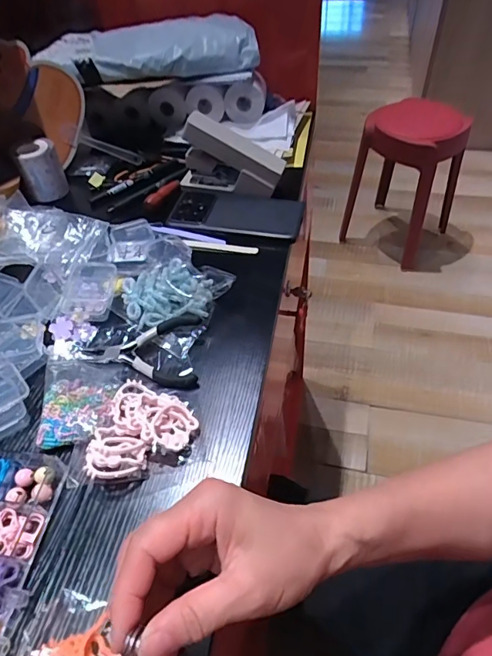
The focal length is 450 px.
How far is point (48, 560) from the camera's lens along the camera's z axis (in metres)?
0.31

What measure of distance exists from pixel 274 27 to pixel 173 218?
16.24 inches

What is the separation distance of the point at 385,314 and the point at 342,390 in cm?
29.7

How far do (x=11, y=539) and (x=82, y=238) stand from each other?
316mm

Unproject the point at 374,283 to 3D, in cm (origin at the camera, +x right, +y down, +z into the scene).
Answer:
(41.1, -14.2, 145.0)

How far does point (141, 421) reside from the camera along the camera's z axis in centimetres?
35.6

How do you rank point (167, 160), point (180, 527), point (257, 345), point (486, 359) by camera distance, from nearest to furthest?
point (180, 527) → point (257, 345) → point (167, 160) → point (486, 359)

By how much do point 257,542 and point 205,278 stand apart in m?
0.26

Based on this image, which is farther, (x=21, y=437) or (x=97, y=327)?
(x=97, y=327)

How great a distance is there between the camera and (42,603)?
29.0cm

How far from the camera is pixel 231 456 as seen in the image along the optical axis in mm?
357

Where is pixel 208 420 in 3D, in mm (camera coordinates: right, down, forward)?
(-31, 77, 380)

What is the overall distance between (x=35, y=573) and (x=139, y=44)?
615 mm

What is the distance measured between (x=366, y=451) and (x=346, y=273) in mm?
604

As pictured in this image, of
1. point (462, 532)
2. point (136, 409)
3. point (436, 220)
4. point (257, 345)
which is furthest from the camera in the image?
point (436, 220)

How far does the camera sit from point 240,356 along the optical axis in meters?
0.42

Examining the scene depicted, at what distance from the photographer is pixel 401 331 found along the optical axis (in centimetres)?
133.5

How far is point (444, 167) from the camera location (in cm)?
138.8

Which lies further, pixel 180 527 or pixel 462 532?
pixel 462 532

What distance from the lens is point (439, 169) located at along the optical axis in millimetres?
1402

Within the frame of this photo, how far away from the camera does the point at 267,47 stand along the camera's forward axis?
779 mm

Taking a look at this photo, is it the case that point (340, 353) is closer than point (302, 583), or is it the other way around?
point (302, 583)

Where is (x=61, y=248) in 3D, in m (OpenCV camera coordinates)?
(-0.206, -0.088, 0.505)
